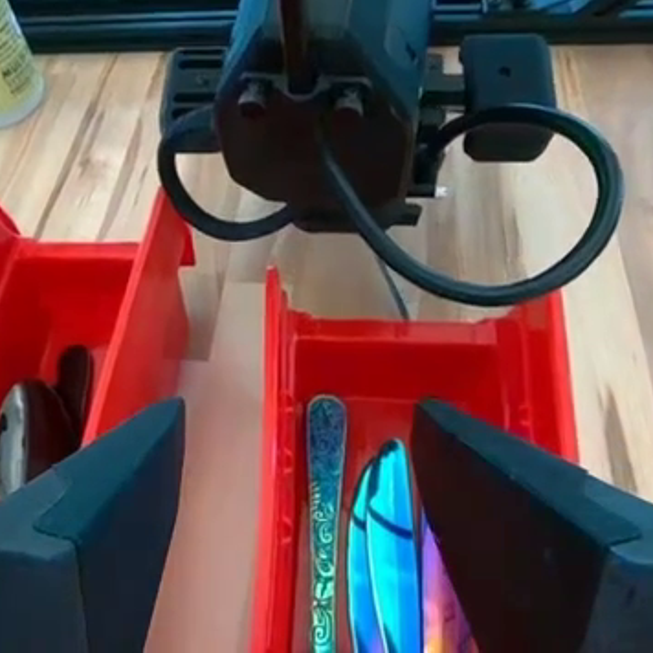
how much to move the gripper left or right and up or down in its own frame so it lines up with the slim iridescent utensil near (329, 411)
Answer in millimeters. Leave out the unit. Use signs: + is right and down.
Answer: 31, 81
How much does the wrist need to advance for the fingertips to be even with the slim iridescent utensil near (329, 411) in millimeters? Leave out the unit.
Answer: 161
